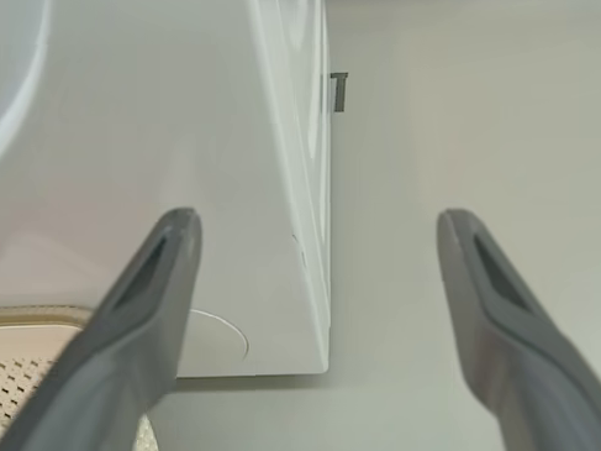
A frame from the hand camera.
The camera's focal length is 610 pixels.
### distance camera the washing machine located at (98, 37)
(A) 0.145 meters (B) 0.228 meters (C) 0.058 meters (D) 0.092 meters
B

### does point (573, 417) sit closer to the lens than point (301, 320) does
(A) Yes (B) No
A

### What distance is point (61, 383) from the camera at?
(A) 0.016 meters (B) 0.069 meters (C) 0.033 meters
B

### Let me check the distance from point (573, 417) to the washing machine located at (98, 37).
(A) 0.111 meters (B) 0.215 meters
B

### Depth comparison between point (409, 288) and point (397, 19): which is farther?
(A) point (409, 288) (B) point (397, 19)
B

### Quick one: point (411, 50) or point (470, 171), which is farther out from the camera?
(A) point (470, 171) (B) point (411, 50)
B

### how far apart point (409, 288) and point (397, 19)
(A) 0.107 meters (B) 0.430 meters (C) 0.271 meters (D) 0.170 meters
B

